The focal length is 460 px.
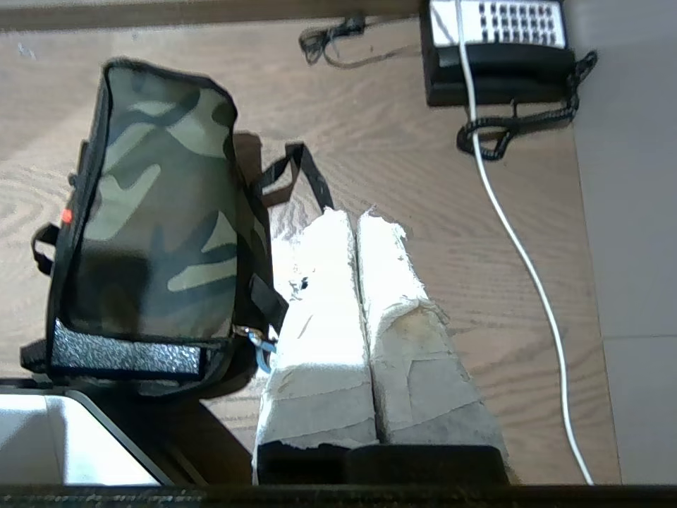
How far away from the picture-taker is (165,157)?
501mm

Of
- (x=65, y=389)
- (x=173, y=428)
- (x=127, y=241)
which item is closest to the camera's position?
(x=65, y=389)

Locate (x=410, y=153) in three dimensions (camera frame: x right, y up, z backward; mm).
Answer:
(105, 149, -686)

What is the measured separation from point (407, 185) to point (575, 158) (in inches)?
9.86

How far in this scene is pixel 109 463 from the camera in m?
0.362

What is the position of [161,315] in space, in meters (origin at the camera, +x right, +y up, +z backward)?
(-0.186, -0.065, -0.470)

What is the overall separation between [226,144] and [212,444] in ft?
1.283

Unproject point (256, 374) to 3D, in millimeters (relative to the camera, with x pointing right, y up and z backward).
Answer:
(-113, -165, -616)

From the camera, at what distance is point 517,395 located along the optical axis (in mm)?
618

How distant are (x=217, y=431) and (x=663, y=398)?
21.10 inches

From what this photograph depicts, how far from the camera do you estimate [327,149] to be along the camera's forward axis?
687 mm

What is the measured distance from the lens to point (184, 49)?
714 millimetres

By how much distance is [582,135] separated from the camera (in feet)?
2.203

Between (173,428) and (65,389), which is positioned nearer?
(65,389)

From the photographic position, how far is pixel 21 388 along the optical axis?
37.5 centimetres

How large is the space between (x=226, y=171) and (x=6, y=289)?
0.400 meters

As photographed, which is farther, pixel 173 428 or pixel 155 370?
pixel 173 428

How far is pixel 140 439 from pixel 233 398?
224mm

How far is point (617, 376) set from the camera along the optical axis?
23.80 inches

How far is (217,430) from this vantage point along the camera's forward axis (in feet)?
1.975

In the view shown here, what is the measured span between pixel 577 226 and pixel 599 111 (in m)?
0.158

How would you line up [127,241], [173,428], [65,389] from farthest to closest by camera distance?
[173,428], [127,241], [65,389]
